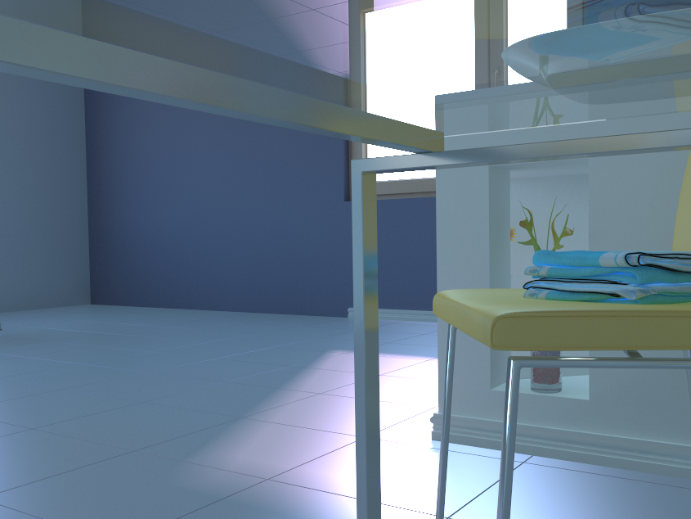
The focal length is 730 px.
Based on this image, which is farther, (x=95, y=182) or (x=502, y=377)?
(x=95, y=182)

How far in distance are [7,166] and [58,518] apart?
15.2 feet

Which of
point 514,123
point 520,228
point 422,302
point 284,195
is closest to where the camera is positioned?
point 514,123

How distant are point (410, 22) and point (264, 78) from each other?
0.53 feet

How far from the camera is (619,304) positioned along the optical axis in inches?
33.1

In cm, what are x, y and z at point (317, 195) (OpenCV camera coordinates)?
(-17, -40, 456)

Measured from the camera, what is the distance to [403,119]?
2.36 ft

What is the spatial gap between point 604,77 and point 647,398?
104cm

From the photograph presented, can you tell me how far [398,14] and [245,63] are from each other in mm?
138

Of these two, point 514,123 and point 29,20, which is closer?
point 29,20

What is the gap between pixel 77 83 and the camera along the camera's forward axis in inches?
16.9

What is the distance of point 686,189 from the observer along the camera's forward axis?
113 cm

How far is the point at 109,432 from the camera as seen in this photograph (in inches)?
70.6

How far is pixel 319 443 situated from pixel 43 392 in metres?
1.11

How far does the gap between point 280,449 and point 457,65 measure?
1265 mm

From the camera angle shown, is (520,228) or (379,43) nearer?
(379,43)

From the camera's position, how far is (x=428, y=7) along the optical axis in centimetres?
38

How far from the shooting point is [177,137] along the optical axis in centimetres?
525

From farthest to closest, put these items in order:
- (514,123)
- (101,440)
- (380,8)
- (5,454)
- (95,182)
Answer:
(95,182) → (101,440) → (5,454) → (514,123) → (380,8)

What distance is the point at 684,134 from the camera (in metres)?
0.64

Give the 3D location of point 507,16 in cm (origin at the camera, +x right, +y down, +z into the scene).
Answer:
(9, -13, 39)

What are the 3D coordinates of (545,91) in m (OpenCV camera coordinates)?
(0.16, -0.14, 0.59)

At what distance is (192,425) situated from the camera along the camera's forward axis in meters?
1.85
